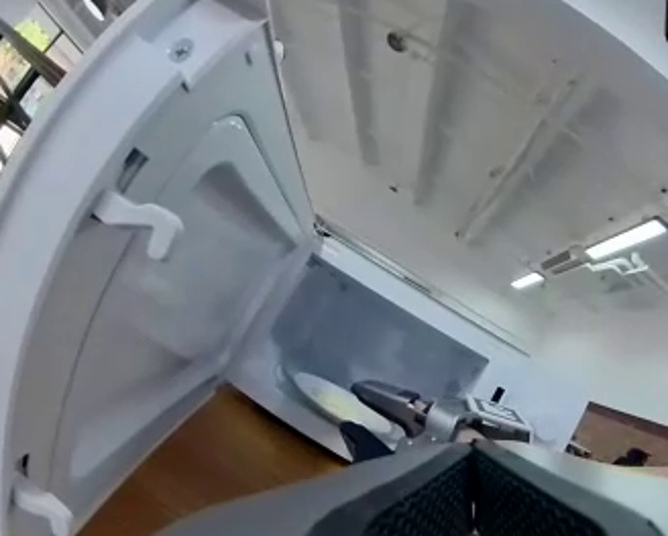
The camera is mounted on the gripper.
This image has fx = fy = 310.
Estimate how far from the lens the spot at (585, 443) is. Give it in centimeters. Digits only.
277.1
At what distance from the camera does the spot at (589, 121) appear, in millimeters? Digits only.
1998
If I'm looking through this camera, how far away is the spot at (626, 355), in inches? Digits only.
108.2
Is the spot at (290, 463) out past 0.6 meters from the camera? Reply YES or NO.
NO.
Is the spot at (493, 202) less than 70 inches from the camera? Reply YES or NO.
NO.
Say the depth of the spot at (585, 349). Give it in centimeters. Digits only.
371.9
